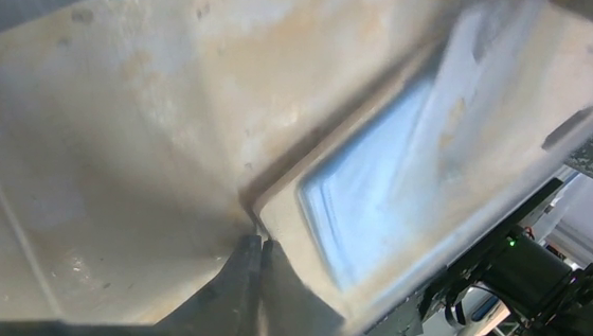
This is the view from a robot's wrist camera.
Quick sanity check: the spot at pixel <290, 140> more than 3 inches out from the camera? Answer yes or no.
Yes.

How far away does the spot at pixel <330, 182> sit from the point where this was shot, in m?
0.15 metres.

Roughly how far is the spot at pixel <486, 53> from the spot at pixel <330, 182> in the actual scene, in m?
0.08 metres.

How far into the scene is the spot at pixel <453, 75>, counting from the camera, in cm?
17 centimetres.

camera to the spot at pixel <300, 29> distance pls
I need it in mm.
104 millimetres.

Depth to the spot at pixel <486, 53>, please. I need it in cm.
17 centimetres.

